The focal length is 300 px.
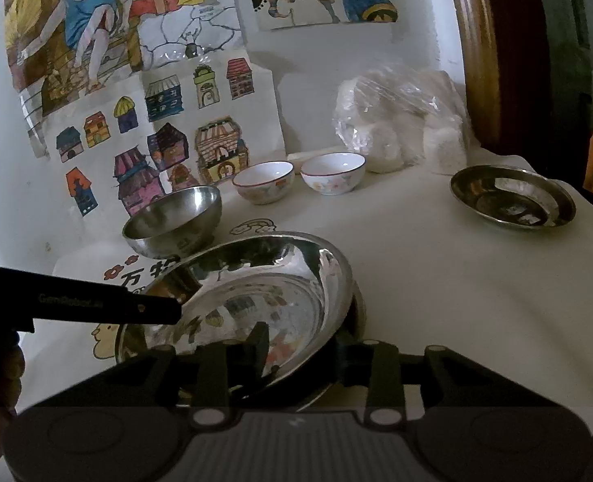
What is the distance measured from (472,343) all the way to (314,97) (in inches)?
16.40

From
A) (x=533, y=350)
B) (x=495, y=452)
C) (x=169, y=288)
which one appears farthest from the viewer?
(x=169, y=288)

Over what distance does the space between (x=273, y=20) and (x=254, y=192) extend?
0.890ft

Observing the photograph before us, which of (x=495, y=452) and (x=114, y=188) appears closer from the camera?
(x=495, y=452)

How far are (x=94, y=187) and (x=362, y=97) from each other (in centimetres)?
42.3

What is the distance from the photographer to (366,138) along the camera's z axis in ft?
1.293

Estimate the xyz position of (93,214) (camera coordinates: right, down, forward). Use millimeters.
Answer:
(-334, -47, 415)

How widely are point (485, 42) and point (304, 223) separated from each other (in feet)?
1.415

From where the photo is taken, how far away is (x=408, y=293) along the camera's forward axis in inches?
8.73

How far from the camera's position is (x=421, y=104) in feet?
1.161

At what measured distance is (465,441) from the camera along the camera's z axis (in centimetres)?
4.0

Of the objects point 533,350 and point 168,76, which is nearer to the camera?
point 533,350

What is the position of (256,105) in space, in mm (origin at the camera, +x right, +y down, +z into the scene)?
(-62, -208, 427)

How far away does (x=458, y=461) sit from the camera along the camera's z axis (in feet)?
0.117

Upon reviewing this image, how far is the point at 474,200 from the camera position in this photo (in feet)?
0.997

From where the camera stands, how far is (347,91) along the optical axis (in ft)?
1.242

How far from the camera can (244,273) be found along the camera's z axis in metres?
0.219

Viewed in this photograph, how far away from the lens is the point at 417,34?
0.430 metres

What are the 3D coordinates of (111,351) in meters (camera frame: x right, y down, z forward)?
(-0.168, 0.098, 0.223)

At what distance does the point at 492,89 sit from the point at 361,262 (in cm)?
40.5

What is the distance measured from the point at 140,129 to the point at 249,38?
0.211 metres

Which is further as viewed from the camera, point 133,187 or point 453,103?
point 133,187

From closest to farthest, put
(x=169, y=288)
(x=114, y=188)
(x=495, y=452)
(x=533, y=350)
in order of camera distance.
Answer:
(x=495, y=452)
(x=533, y=350)
(x=169, y=288)
(x=114, y=188)
